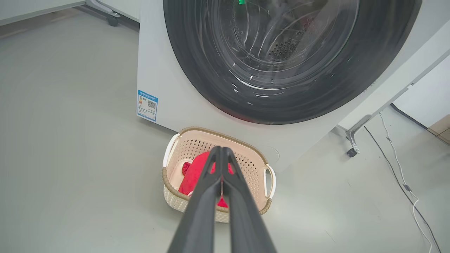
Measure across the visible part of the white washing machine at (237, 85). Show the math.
True size ≈ 57.9 cm
Edge pixels: (137, 85), (369, 85)
Apparent size = 369 − 137 = 232 px
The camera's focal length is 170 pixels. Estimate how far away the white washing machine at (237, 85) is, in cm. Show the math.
Depth = focal length × true size ÷ apparent size = 170 × 57.9 ÷ 232 = 42.4 cm
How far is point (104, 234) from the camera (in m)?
0.356
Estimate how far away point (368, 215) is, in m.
0.735
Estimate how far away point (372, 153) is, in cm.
119.1
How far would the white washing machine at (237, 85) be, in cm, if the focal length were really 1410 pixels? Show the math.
Depth = focal length × true size ÷ apparent size = 1410 × 57.9 ÷ 232 = 351.9 cm
